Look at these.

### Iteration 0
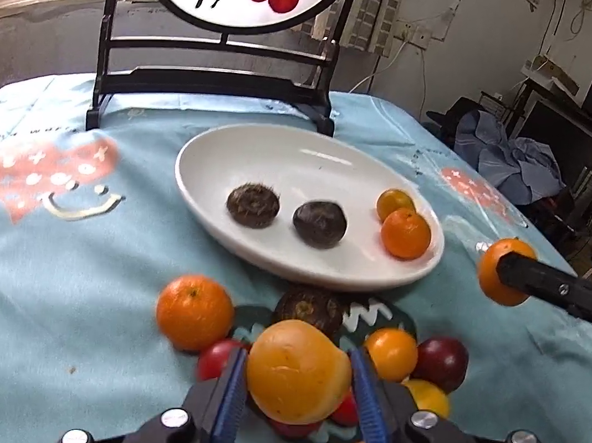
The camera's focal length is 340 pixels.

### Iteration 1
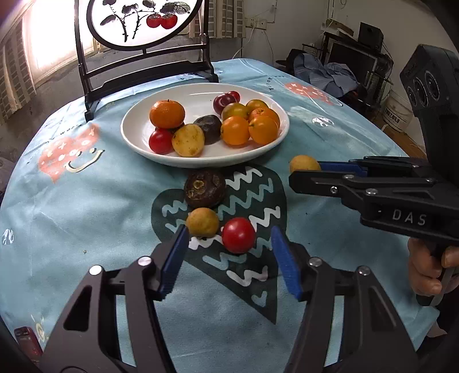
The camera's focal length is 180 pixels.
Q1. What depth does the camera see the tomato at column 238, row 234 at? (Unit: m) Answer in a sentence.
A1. The depth of the tomato at column 238, row 234 is 0.135m.

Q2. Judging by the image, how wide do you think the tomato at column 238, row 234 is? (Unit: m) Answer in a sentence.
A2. The width across the tomato at column 238, row 234 works out to 0.028m.

